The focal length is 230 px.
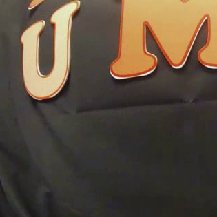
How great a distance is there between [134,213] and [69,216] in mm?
342

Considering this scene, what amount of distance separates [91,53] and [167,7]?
9.05 inches

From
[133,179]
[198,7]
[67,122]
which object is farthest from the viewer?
[67,122]

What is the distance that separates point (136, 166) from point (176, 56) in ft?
1.06

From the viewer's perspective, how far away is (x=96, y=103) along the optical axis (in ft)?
1.99

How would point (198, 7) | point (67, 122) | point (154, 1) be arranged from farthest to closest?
1. point (67, 122)
2. point (154, 1)
3. point (198, 7)

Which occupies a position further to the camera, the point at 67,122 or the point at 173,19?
the point at 67,122

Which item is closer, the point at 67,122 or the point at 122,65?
the point at 122,65

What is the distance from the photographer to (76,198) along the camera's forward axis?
2.475ft

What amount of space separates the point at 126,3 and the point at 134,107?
0.31m

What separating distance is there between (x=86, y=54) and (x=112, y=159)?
12.83 inches

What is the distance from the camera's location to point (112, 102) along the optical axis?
57.7cm

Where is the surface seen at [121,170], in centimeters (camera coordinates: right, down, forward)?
(2.9, 18.6, 59.9)

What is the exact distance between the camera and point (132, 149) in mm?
564

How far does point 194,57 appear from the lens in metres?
0.45

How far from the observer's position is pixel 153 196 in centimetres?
55.9

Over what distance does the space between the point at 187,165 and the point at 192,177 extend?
39 mm

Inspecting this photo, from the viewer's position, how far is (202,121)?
1.488 feet

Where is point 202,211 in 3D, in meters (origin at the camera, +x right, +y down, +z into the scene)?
(0.220, 0.306, 0.487)

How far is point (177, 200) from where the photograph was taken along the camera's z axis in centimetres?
52.0

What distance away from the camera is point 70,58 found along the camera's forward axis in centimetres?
65.2

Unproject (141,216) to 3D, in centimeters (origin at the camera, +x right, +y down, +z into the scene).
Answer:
(6.9, 35.6, 60.1)

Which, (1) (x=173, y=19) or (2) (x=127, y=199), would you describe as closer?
(1) (x=173, y=19)
